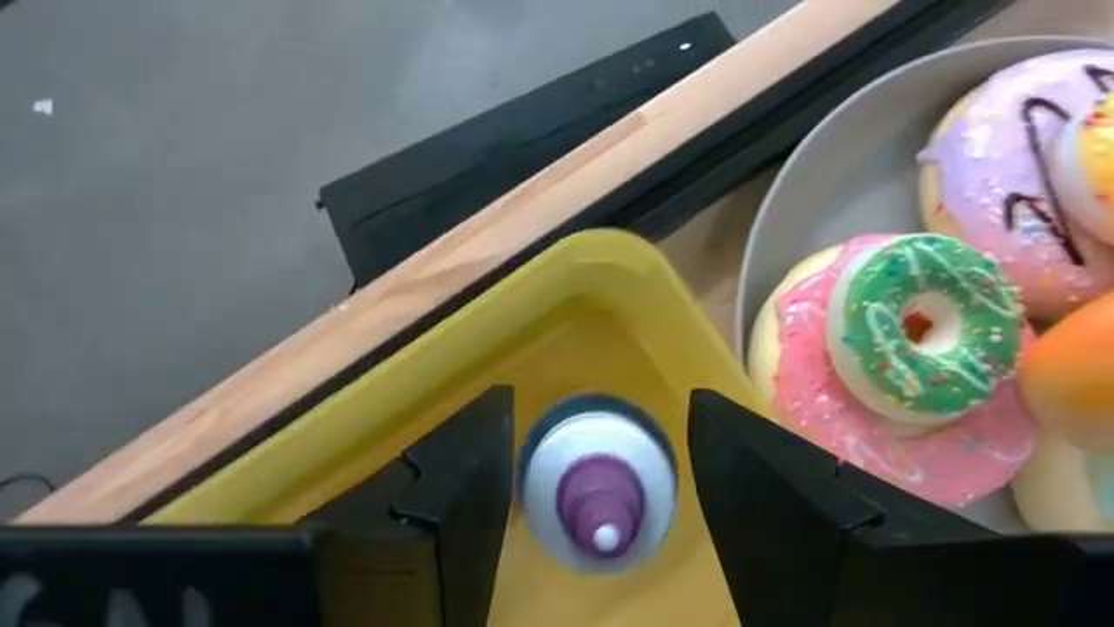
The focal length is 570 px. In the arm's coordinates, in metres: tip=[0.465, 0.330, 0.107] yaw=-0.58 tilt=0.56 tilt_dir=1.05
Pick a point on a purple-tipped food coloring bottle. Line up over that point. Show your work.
Purple-tipped food coloring bottle: pixel (597, 485)
Going straight down, the gripper lands at: (613, 416)
Offset right in the picture ≈ -0.003 m
Offset up in the picture ≈ -0.012 m
Picture right, in the arm's axes = (cos(yaw), sin(yaw)) = (cos(-0.58), sin(-0.58)) = (0.836, -0.548)
Picture up, in the arm's axes = (-sin(yaw), cos(yaw)) = (0.548, 0.836)
Move = offset right * picture right + offset up * picture up = -0.003 * (0.836, -0.548) + (-0.012) * (0.548, 0.836) = (-0.009, -0.008) m
New position = tip + move = (0.465, 0.330) + (-0.009, -0.008) = (0.456, 0.322) m
Distance to move = sqrt((-0.009)^2 + (-0.008)^2) = 0.012 m
Lined up before the move (within 0.02 m)? 0.012 < 0.02, so yes
